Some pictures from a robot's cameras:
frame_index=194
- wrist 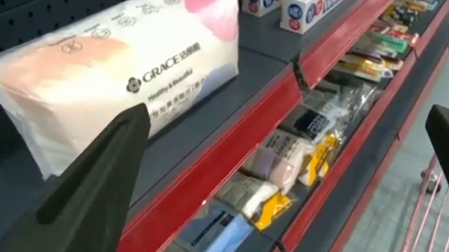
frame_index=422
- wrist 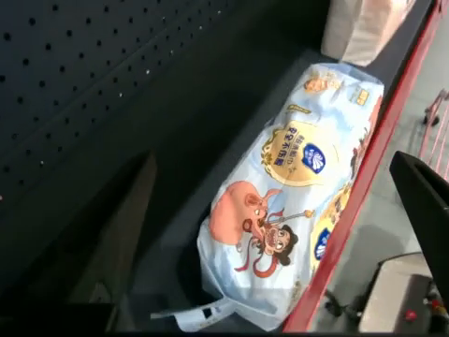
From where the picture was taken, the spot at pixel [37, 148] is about 33.2cm away.
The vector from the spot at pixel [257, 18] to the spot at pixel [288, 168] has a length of 40.1cm.
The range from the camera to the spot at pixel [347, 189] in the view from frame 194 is 122.8cm.
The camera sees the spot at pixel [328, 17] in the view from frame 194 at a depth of 50.1cm.
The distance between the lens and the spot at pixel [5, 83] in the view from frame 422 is 28.8cm.
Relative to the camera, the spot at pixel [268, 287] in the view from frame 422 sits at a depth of 17.8cm.
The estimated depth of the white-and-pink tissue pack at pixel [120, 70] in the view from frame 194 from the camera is 27.8cm.
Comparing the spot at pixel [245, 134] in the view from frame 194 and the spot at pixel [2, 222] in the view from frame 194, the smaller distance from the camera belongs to the spot at pixel [2, 222] in the view from frame 194.
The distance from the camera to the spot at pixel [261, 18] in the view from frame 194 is 51.1cm.
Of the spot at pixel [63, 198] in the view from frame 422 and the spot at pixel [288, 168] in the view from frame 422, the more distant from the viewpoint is the spot at pixel [63, 198] in the view from frame 422.
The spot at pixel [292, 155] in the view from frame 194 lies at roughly 78.1cm from the camera.
